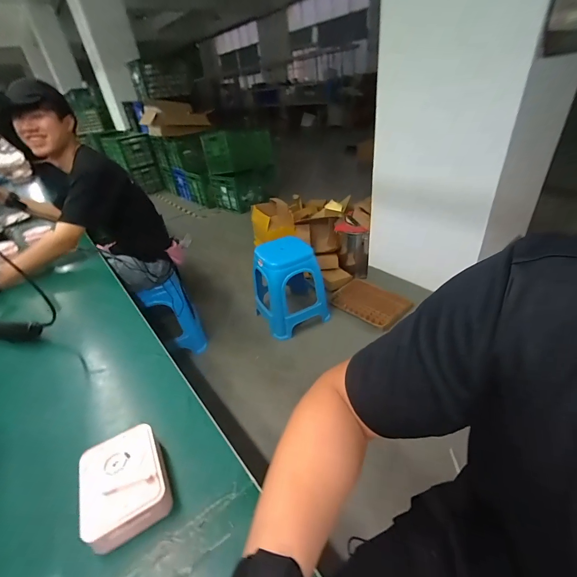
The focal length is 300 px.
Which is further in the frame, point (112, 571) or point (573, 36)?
point (573, 36)

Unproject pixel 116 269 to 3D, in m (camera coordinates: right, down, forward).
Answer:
(-0.738, -0.079, 1.287)

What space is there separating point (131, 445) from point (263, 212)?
193.9 cm

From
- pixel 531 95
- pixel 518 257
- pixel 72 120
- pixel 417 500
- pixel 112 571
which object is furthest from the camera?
pixel 531 95

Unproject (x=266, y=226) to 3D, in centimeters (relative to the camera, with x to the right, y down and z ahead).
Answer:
(-16.3, -46.0, 222.5)

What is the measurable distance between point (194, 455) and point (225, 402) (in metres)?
0.95

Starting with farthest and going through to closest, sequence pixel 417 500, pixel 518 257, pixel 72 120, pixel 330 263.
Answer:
pixel 330 263
pixel 72 120
pixel 417 500
pixel 518 257

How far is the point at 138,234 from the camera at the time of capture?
4.128 feet

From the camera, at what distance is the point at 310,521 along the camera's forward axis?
24.7 cm

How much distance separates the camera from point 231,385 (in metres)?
1.44

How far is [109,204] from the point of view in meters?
1.15

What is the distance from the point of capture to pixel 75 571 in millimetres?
359

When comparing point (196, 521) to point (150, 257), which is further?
point (150, 257)

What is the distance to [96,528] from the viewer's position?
14.08 inches

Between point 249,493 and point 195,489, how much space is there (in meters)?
0.08

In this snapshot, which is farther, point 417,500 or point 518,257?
point 417,500

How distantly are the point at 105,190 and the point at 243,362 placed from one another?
0.96m

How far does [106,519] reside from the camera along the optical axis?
0.36 m

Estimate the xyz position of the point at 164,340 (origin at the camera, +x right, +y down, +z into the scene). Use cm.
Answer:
(-63.4, 26.6, 153.6)

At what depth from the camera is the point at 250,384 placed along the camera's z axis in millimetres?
1436

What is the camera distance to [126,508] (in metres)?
0.37

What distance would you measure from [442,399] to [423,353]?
0.130 ft

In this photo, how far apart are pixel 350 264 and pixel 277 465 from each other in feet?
6.45
